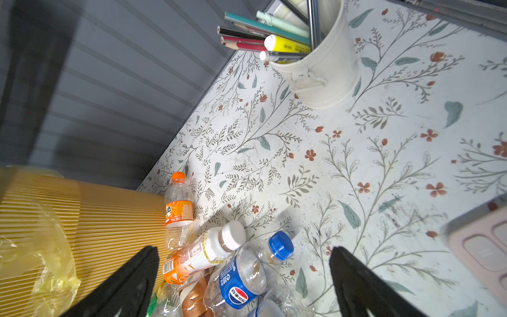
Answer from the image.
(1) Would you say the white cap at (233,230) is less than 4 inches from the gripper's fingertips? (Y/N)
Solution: N
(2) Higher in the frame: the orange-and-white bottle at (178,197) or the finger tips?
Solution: the orange-and-white bottle at (178,197)
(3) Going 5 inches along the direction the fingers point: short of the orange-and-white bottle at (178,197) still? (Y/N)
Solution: Y
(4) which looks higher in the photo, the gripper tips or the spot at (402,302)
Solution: the gripper tips
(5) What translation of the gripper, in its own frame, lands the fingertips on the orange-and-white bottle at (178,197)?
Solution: left: 5.7 inches / down: 6.8 inches / forward: 10.1 inches
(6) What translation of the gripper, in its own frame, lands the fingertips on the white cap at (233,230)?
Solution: left: 0.6 inches / down: 5.6 inches / forward: 5.6 inches
